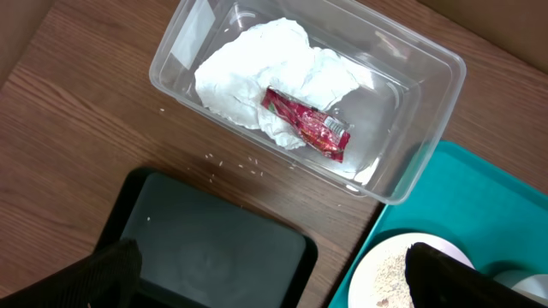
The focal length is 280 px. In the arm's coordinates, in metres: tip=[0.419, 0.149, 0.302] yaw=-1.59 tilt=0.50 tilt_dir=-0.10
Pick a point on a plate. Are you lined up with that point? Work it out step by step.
Plate: pixel (362, 281)
Spot straight below the gripper: (265, 187)
Gap right in the picture ≈ 0.140 m
Gap up in the picture ≈ -0.131 m
Picture right, in the arm's axes = (cos(yaw), sin(yaw)) = (cos(-1.59), sin(-1.59)) = (-0.019, -1.000)
Picture up, in the arm's axes = (-sin(yaw), cos(yaw)) = (1.000, -0.019)
Move = gap right * picture right + gap up * picture up = 0.140 * (-0.019, -1.000) + (-0.131) * (1.000, -0.019) = (-0.134, -0.138) m
Target = tip + move = (0.419, 0.149) + (-0.134, -0.138) = (0.285, 0.011) m
Length of the move = sqrt((-0.134)^2 + (-0.138)^2) = 0.192 m
Lined up (within 0.02 m)? 0.192 >= 0.02, so no
